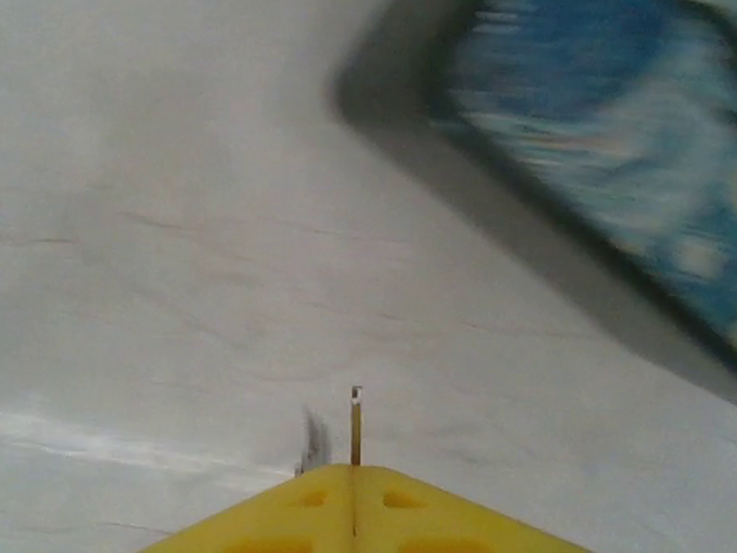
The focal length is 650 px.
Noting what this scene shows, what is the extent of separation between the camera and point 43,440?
0.191m

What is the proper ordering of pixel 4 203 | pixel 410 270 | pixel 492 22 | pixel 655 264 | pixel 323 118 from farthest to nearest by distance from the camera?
pixel 410 270
pixel 323 118
pixel 4 203
pixel 655 264
pixel 492 22

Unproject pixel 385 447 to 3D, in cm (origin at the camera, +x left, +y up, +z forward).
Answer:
(-0.6, -6.0, 22.9)

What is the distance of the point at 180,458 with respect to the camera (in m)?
0.206

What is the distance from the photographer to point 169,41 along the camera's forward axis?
17.6 cm

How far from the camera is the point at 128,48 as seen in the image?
6.81 inches

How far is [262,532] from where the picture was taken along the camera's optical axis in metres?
0.071

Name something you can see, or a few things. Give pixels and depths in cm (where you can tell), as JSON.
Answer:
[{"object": "key", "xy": [356, 427]}, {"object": "box", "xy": [655, 92], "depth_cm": 12.8}]

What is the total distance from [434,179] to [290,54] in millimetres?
61

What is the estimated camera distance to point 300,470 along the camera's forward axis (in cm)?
22.1

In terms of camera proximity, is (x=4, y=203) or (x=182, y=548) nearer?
(x=182, y=548)

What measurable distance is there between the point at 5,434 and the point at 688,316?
0.187 meters

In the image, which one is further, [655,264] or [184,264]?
[184,264]

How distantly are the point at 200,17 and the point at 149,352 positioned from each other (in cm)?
10.0

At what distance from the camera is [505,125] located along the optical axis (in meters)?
0.119

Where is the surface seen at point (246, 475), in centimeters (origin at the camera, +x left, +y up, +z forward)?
(4.1, -6.6, 21.5)

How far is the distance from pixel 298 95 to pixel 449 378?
0.363 feet

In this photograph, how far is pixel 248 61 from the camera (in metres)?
0.184
